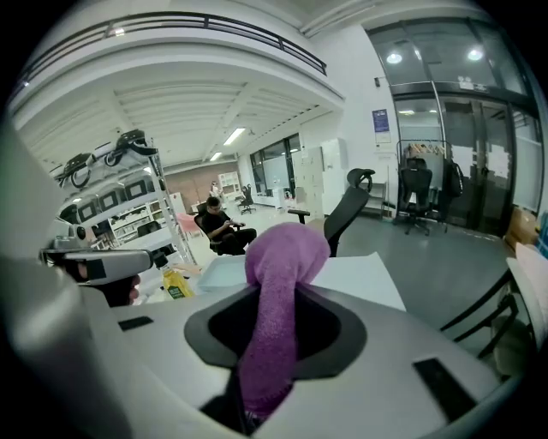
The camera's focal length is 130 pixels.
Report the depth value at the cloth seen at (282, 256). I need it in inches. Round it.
about 4 in

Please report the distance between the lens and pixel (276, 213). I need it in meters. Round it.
about 4.35 m

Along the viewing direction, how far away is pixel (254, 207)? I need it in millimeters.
about 5886 mm

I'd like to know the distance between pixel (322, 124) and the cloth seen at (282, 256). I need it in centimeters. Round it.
about 362 cm

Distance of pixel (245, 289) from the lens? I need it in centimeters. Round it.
about 8 cm

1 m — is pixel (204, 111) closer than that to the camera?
no

